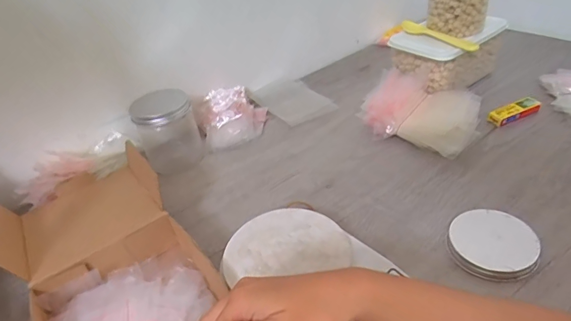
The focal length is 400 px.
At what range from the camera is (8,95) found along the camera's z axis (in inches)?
22.44

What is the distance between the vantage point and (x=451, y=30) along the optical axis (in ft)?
2.222

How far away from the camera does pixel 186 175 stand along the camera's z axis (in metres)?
0.628

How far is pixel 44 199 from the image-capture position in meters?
0.550

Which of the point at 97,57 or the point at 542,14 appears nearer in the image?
the point at 97,57

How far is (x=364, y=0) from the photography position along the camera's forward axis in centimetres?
86.2

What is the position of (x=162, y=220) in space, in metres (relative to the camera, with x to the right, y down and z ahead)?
(-0.147, 0.072, 0.476)

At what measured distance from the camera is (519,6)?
76.0cm

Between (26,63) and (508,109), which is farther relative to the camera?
(508,109)

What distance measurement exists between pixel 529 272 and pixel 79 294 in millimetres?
485

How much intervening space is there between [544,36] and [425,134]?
52.2 cm

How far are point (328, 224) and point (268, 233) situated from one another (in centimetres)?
7.0

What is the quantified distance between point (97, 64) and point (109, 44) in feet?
0.122

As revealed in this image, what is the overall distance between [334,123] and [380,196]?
18.1 centimetres

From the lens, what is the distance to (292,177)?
23.01 inches

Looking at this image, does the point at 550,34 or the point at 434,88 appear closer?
the point at 434,88

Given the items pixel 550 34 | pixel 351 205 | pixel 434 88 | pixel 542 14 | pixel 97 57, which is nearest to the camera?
pixel 351 205

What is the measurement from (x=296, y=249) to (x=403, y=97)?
0.330 meters

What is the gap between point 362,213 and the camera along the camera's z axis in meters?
0.511

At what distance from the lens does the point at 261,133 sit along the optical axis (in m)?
0.691

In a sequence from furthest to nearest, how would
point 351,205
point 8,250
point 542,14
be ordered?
1. point 542,14
2. point 351,205
3. point 8,250

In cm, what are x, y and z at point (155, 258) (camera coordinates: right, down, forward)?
(-15.6, 11.7, 47.9)

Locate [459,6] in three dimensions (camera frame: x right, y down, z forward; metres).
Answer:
(0.284, -0.252, 0.650)
